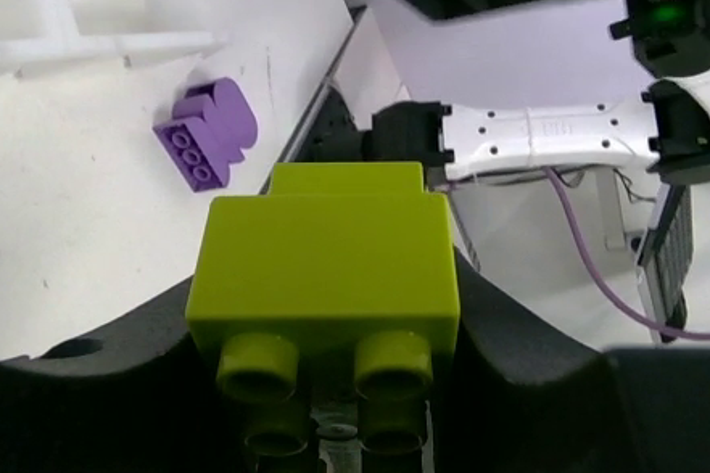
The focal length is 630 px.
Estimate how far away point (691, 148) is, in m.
0.526
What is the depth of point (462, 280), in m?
0.103
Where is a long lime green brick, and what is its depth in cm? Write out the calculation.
Pixel: (324, 293)
Opposite edges: (192, 286), (456, 286)
Apparent span = 456 − 192 = 264 px
Physical span ≈ 3.4 cm
Distance = focal length × physical span / apparent span = 630 × 3.4 / 264 = 8.1 cm
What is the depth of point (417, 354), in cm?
7.7
